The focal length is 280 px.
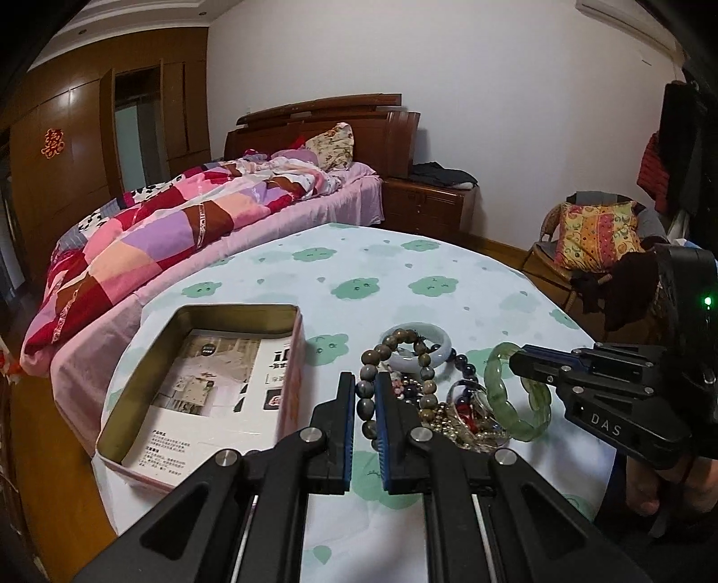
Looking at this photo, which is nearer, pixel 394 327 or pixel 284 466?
pixel 284 466

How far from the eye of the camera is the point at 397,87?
5.013 ft

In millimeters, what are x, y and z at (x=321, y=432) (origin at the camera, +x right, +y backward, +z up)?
(-13, -80, -39)

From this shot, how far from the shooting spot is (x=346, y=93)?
5.644 ft

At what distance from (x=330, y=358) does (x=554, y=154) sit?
1.966m

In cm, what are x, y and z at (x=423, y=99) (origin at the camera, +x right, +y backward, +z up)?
(43.4, -150.6, 148.3)

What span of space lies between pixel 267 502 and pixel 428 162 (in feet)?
6.936

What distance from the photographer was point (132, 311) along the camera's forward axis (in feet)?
2.014

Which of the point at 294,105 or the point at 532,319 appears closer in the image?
the point at 532,319

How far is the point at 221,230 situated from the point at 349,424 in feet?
3.426

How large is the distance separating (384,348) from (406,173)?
1799mm

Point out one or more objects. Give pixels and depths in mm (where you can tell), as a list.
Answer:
- brown bead bracelet (366, 408)
- patchwork quilt (179, 215): 820 mm
- cloud-print tablecloth (359, 268): 418 mm
- wicker chair (551, 222): 1032 mm
- open pink tin (291, 381): 210 mm
- pale jade bangle (442, 345)

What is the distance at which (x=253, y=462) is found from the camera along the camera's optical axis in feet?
0.227

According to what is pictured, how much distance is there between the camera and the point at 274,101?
2.035 m

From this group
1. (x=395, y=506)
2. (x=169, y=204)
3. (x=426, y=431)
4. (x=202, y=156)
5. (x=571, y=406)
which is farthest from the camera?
(x=202, y=156)

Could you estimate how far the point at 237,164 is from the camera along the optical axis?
1.490 m

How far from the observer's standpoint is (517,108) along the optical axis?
1234 millimetres

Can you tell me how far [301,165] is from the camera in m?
1.411
